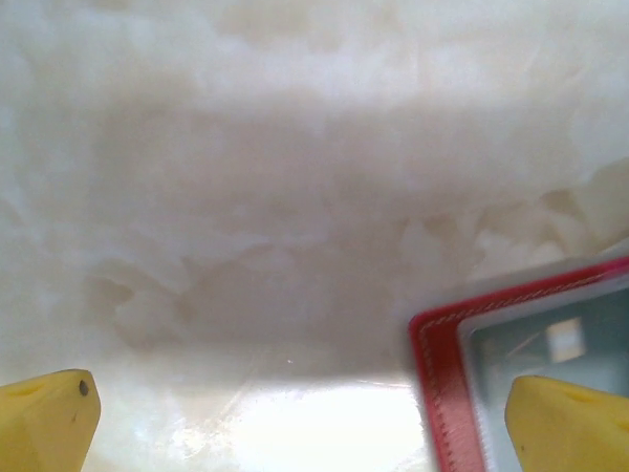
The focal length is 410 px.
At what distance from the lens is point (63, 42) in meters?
0.109

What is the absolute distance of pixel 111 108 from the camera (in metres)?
0.111

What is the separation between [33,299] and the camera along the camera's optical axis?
0.113 meters

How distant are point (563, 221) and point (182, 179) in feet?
0.366

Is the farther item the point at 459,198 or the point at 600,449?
the point at 459,198

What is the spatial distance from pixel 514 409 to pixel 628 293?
62 millimetres

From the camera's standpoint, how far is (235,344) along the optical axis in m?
0.118

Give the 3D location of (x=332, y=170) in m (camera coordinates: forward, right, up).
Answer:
(0.117, 0.005, 0.018)

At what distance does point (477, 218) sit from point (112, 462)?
0.129m

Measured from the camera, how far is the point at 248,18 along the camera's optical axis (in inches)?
4.45

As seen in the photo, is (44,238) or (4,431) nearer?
(4,431)

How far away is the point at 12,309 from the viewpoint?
112 millimetres

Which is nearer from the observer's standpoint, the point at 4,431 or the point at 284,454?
the point at 4,431

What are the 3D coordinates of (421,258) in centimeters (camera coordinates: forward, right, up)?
(12.1, 3.1, -0.7)

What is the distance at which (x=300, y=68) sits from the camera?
11.5 cm

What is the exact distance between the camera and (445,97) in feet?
0.390

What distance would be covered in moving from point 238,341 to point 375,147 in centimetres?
6.8

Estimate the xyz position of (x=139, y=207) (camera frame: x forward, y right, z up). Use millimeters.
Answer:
(114, -49, 8)

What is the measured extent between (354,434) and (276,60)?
111mm

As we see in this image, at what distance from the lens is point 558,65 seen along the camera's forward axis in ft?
0.397

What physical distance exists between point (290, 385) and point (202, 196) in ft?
0.198
